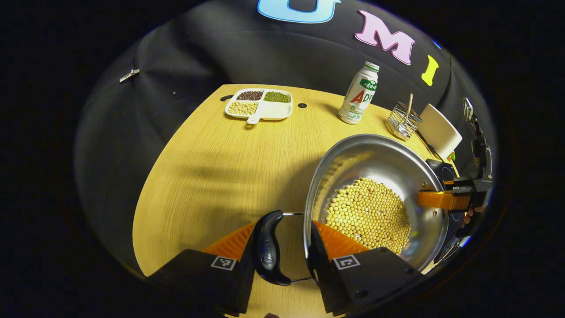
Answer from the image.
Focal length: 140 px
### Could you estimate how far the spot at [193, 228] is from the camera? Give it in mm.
140

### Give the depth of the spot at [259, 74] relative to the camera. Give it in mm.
431

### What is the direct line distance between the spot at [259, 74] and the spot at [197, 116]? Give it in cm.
31.2

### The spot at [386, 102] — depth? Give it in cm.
52.9

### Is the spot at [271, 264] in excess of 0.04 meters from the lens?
yes

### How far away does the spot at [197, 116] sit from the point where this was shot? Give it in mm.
284

